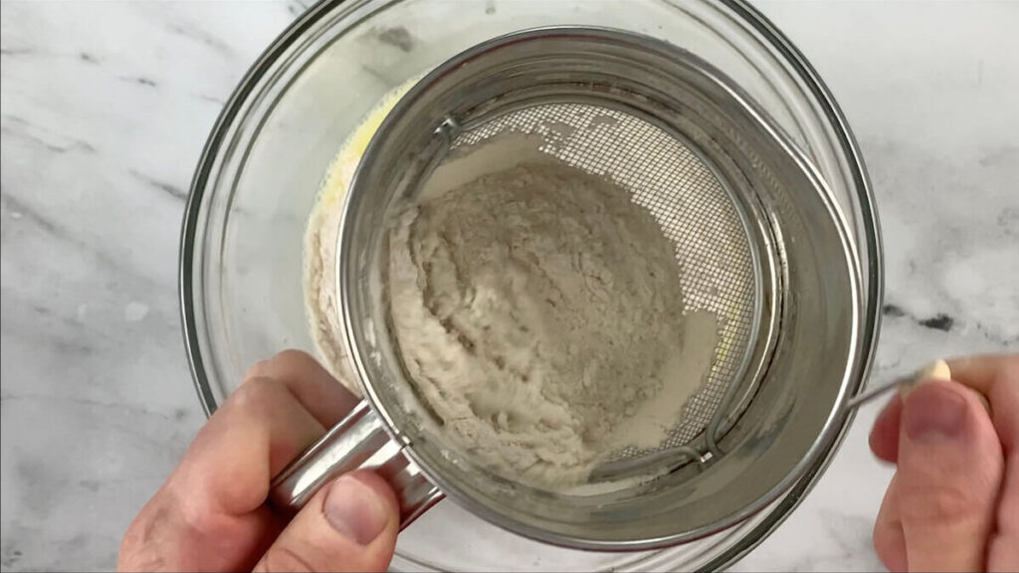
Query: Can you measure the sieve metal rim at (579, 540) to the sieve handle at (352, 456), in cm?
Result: 6.2
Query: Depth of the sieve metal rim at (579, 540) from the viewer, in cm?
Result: 29.9
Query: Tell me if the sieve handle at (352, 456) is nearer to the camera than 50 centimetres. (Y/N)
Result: Y.
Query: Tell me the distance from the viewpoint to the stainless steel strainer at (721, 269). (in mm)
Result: 366
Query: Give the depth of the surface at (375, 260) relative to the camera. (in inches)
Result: 13.5
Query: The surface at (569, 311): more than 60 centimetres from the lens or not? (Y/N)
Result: N.
